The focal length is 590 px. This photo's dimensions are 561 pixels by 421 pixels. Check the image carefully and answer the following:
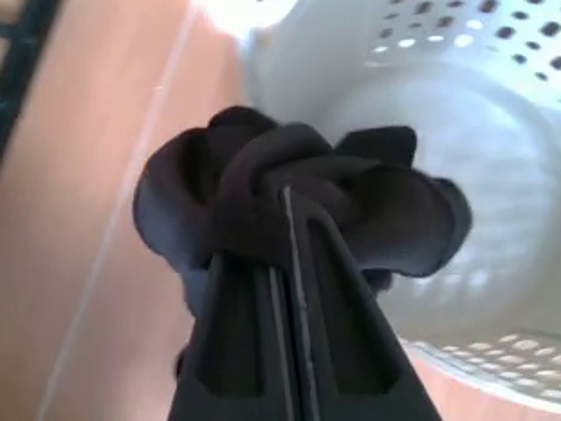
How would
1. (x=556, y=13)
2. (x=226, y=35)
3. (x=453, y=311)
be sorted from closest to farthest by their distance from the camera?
(x=556, y=13) < (x=453, y=311) < (x=226, y=35)

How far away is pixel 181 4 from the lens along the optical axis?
0.77 meters

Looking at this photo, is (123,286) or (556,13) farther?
(123,286)

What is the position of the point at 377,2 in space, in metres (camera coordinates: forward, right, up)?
(0.569, 0.090, 0.193)

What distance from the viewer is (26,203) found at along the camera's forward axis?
716 mm

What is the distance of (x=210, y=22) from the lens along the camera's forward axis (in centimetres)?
76.4

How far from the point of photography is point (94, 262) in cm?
70.7

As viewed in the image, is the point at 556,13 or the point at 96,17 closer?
the point at 556,13

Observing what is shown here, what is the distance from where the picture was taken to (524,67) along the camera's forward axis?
2.187 ft

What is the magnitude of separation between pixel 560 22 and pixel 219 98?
1.234 feet

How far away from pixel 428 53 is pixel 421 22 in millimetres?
63

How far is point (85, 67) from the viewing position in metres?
0.75

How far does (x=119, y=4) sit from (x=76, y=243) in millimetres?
314

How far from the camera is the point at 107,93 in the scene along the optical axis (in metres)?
0.74

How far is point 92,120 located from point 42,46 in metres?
0.12

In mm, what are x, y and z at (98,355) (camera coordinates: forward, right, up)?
(692, -220, -175)

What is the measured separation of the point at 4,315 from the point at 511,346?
22.59 inches

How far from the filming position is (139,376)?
2.268 feet

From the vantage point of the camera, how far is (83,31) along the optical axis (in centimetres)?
75.4

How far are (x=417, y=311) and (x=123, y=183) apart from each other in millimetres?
379

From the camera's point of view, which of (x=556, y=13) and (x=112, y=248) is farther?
(x=112, y=248)

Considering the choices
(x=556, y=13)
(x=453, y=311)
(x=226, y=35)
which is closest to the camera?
(x=556, y=13)

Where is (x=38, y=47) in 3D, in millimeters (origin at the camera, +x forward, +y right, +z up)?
(734, -306, 206)
